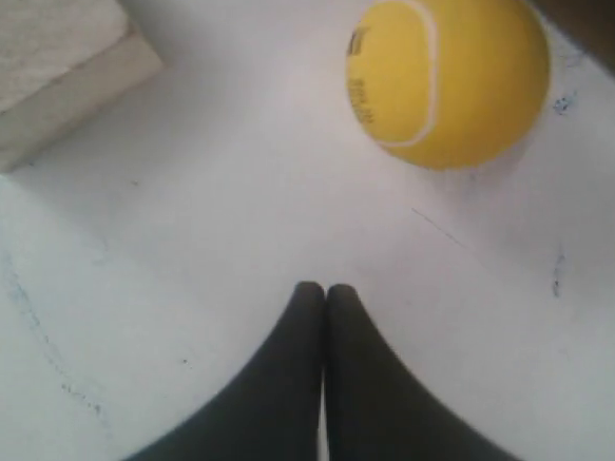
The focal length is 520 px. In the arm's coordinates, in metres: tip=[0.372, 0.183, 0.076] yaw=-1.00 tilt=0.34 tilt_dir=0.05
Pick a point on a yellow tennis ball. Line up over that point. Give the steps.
Yellow tennis ball: at (447, 66)
Spot straight below the gripper: (288, 260)
Gap right in the picture: about 0.031 m
Gap up in the picture: about 0.061 m
Picture right, in the arm's axes = (cos(yaw), sin(yaw)) = (cos(-1.00), sin(-1.00)) = (0.540, -0.841)
Picture up, in the arm's axes = (-sin(yaw), cos(yaw)) = (0.841, 0.540)
Move = gap right * picture right + gap up * picture up = 0.031 * (0.540, -0.841) + 0.061 * (0.841, 0.540) = (0.068, 0.007) m
Goal = tip + move = (0.372, 0.183) + (0.068, 0.007) = (0.440, 0.190) m
Distance to move = sqrt(0.068^2 + 0.007^2) = 0.068 m
Lined up before the move (within 0.02 m)? 0.068 >= 0.02, so no
